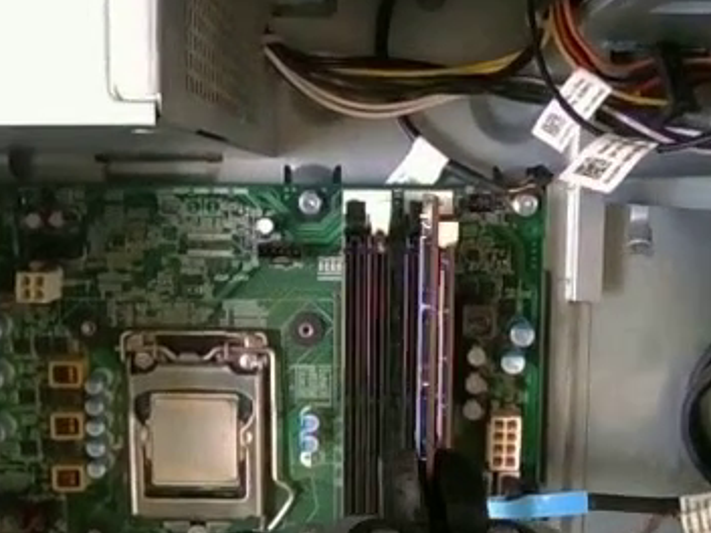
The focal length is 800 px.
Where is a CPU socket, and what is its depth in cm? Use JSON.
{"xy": [200, 386], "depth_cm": 27.2}
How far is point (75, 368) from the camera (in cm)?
27.0
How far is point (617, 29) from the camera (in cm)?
23.5
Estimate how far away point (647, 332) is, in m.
0.292
